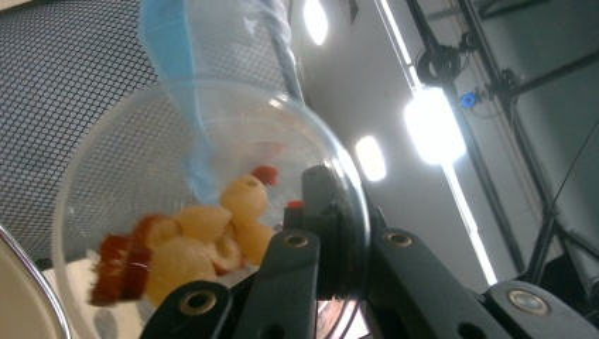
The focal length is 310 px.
Distance (the spot at pixel (411, 253), the spot at pixel (286, 68)) (cm) = 14
3D dist the spot at pixel (315, 188) to the spot at pixel (407, 267) (cm) = 4
the spot at pixel (235, 61) range from camera (cm) = 17
